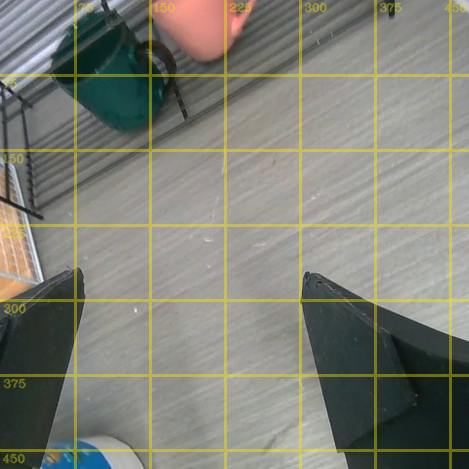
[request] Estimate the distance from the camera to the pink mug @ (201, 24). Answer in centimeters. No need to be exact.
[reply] The pink mug @ (201, 24) lies at roughly 35cm from the camera.
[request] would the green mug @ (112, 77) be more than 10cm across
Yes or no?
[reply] No
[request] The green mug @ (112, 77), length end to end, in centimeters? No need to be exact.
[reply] In real life, the green mug @ (112, 77) is about 12cm long.
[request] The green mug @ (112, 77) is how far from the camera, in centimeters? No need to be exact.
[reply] The distance between the lens and the green mug @ (112, 77) is 35cm.
